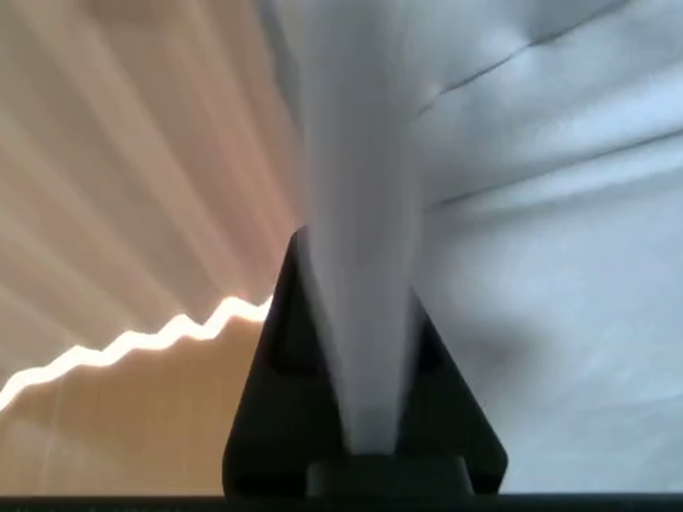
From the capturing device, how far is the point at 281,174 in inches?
37.88

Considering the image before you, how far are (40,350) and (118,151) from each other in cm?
78.1

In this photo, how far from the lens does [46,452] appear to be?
119.4 centimetres

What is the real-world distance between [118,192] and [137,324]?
494 mm

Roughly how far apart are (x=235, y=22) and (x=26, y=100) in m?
0.381

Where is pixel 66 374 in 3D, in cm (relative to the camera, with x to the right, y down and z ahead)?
(-84.7, 36.5, 133.6)

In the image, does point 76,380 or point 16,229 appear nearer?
point 16,229

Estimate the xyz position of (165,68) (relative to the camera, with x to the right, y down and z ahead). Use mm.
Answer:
(-300, -319, 757)

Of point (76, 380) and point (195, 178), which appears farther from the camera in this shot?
point (76, 380)

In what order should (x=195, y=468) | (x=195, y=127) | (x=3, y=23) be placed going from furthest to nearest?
1. (x=195, y=468)
2. (x=195, y=127)
3. (x=3, y=23)

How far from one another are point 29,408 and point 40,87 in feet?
3.384

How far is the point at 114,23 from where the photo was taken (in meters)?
0.679

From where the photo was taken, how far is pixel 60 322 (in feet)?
3.908

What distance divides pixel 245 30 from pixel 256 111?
15.4 cm

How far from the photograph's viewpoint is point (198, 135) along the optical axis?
34.19 inches

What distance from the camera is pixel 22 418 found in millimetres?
1276

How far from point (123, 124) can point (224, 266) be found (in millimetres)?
459

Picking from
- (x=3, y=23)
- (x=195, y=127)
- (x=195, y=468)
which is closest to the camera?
(x=3, y=23)

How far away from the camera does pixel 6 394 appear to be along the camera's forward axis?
1335mm

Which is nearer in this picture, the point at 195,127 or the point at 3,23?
the point at 3,23

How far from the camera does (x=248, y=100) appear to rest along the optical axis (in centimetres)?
83.9

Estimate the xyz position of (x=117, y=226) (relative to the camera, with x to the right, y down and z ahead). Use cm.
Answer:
(-49.9, -6.5, 97.9)

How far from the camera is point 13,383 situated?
4.401ft
